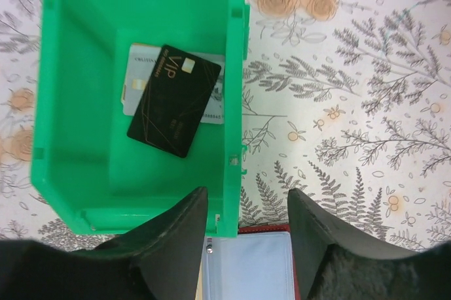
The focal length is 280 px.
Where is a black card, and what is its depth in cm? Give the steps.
Position in the image: (185, 74)
Opposite edges: (155, 147), (192, 55)
Apparent size = √((192 - 155)² + (147 - 55)²) = 99 px
True size ≈ 8.4 cm
Distance from the camera = focal length × true size / apparent size = 280 × 8.4 / 99 = 23.8 cm
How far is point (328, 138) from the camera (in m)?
0.250
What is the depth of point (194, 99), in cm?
23.8
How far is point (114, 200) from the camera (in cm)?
22.4
